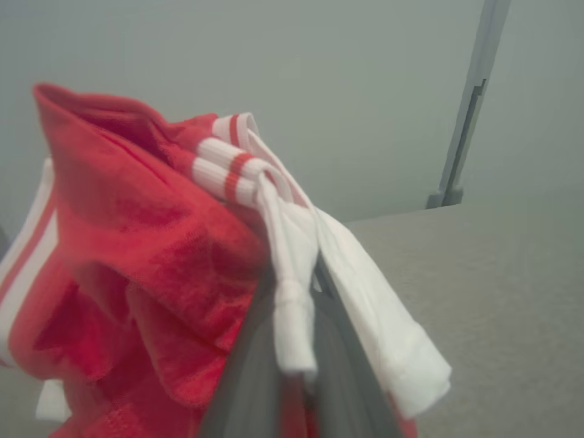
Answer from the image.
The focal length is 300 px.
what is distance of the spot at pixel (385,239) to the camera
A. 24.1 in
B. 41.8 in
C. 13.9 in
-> C
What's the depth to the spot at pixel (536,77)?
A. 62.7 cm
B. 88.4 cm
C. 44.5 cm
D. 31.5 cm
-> A
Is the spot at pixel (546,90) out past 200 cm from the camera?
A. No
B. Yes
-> A
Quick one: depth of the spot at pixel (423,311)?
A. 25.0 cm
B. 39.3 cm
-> A
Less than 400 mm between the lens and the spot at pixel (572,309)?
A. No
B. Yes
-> B
